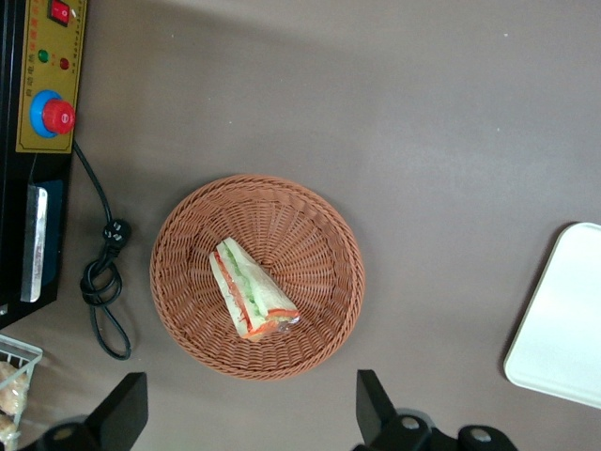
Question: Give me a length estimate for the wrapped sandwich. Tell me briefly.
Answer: About 144 millimeters, I think.

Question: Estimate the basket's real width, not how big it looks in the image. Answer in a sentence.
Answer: I'd say 297 millimeters.

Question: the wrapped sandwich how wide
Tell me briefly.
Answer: Approximately 71 millimeters.

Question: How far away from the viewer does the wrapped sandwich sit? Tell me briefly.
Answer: Maybe 459 millimeters.

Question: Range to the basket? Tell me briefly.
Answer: 518 millimeters from the camera.

